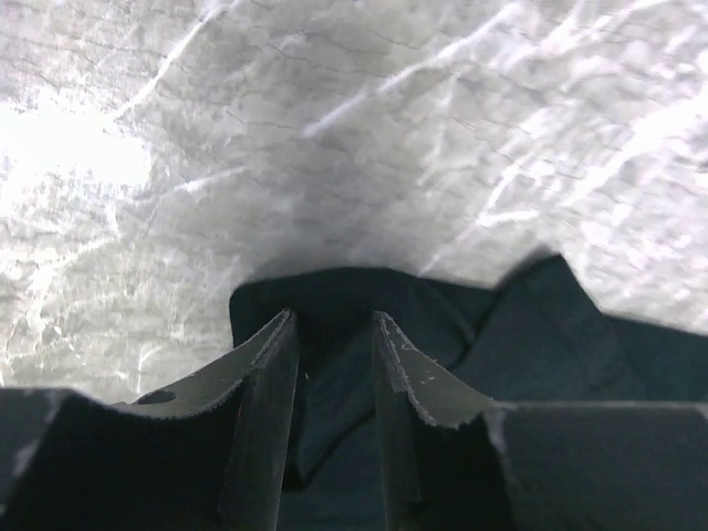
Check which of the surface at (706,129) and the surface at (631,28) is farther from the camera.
The surface at (706,129).

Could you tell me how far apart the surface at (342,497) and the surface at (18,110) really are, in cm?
21.5 centimetres.

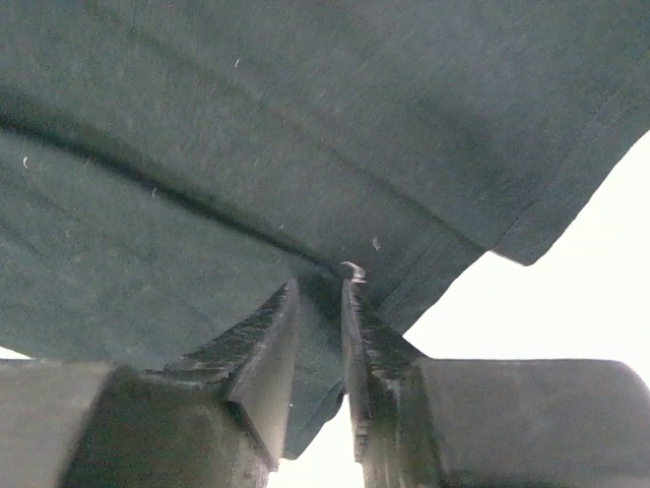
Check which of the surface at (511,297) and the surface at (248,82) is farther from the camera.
The surface at (511,297).

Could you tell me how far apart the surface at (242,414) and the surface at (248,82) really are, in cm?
9.3 centimetres.

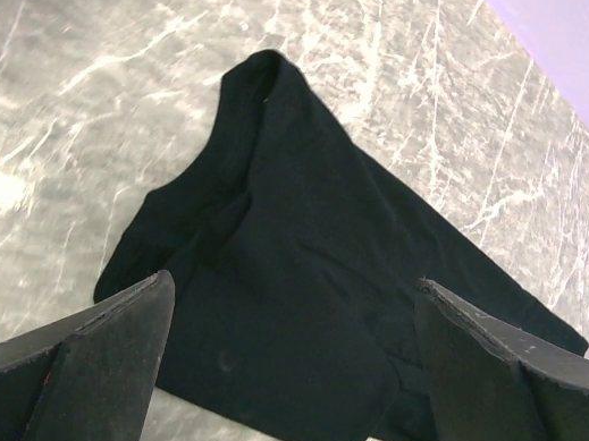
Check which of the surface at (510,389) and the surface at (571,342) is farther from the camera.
The surface at (571,342).

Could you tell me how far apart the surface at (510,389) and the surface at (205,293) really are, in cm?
26.9 centimetres.

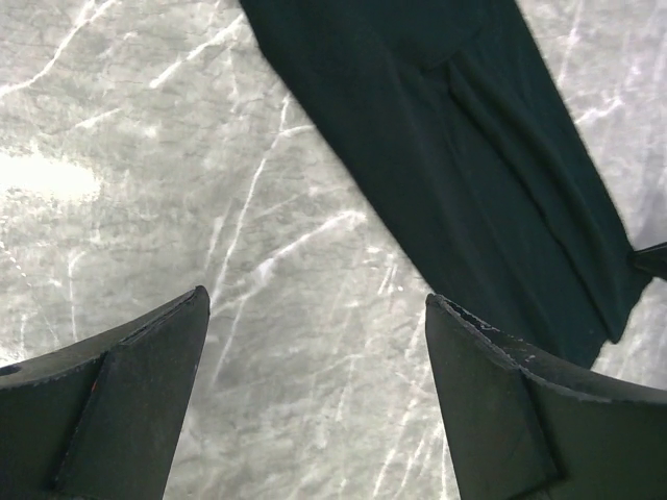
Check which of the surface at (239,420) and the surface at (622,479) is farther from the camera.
The surface at (239,420).

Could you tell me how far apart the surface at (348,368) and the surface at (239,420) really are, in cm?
9.0 centimetres.

